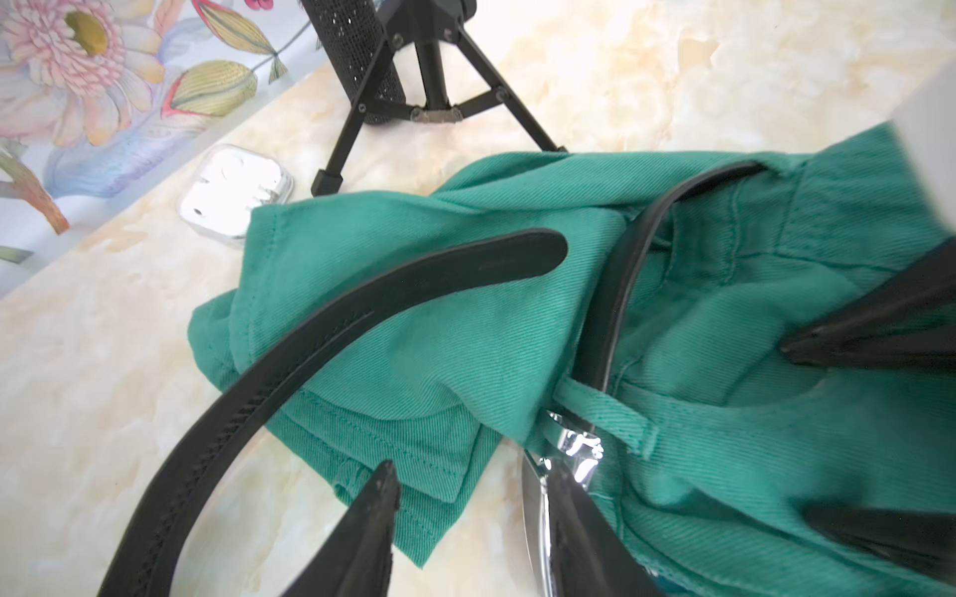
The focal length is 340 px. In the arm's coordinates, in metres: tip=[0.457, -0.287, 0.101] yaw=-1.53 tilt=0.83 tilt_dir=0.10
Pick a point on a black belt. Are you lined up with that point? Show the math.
Black belt: pixel (519, 255)
Going straight down, the gripper lands at: (483, 456)
Offset right in the picture ≈ 0.019 m
Offset up in the picture ≈ 0.078 m
Picture right, in the arm's axes = (cos(yaw), sin(yaw)) = (cos(-1.53), sin(-1.53)) = (0.041, -0.999)
Picture up, in the arm's axes = (-sin(yaw), cos(yaw)) = (0.999, 0.041)
Move = offset right × picture right + offset up × picture up = 0.019 × (0.041, -0.999) + 0.078 × (0.999, 0.041) = (0.079, -0.016) m
New position = tip + move = (0.457, -0.287) + (0.079, -0.016) = (0.536, -0.303) m
Length of the move = √(0.079² + (-0.016)²) = 0.081 m
Lined up (within 0.02 m)? 0.081 ≥ 0.02, so no
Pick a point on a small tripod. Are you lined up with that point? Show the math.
Small tripod: pixel (423, 23)
Going straight down, the gripper lands at: (483, 456)
Offset right in the picture ≈ -0.024 m
Offset up in the picture ≈ 0.188 m
Picture right, in the arm's axes = (cos(yaw), sin(yaw)) = (cos(-1.53), sin(-1.53)) = (0.041, -0.999)
Picture up, in the arm's axes = (-sin(yaw), cos(yaw)) = (0.999, 0.041)
Move = offset right × picture right + offset up × picture up = -0.024 × (0.041, -0.999) + 0.188 × (0.999, 0.041) = (0.187, 0.032) m
New position = tip + move = (0.457, -0.287) + (0.187, 0.032) = (0.644, -0.255) m
Length of the move = √(0.187² + 0.032²) = 0.190 m
Lined up (within 0.02 m)? 0.190 ≥ 0.02, so no
